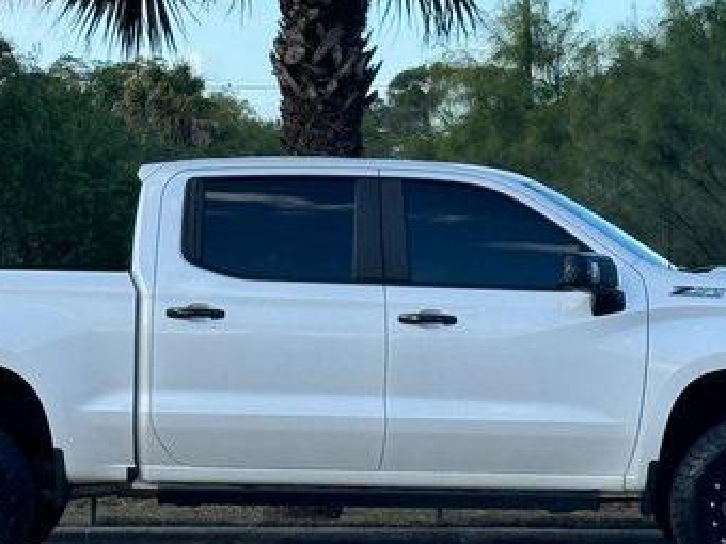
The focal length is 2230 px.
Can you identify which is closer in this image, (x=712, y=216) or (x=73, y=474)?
(x=73, y=474)

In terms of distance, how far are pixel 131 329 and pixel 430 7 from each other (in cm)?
655

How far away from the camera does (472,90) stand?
156 ft

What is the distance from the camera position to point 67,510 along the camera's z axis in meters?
14.0

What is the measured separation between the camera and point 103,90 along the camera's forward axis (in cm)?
2510

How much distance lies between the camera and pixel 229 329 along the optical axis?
10913 mm

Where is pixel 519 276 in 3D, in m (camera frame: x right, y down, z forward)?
(0.78, 0.02, 11.13)

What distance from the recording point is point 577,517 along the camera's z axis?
14.1 metres

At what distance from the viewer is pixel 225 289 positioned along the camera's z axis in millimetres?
11010

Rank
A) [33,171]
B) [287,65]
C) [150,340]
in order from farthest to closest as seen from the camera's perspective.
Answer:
1. [33,171]
2. [287,65]
3. [150,340]

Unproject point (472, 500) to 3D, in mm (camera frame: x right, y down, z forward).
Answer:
(541, 1125, 11032)

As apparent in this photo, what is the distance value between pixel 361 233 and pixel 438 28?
19.6 ft

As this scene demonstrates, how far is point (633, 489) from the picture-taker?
1105 centimetres

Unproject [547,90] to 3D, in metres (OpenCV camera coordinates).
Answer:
(3.88, -3.82, 46.97)

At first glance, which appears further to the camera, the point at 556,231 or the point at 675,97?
the point at 675,97

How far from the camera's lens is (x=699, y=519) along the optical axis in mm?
11002

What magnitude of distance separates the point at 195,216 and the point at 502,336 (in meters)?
1.67

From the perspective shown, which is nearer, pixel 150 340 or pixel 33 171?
pixel 150 340

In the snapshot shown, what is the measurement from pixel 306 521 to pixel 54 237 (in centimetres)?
807

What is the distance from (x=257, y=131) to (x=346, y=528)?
32.0 m

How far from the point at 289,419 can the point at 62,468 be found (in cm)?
114

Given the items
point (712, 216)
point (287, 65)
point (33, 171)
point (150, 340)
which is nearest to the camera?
point (150, 340)

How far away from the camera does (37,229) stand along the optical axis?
21.1 m
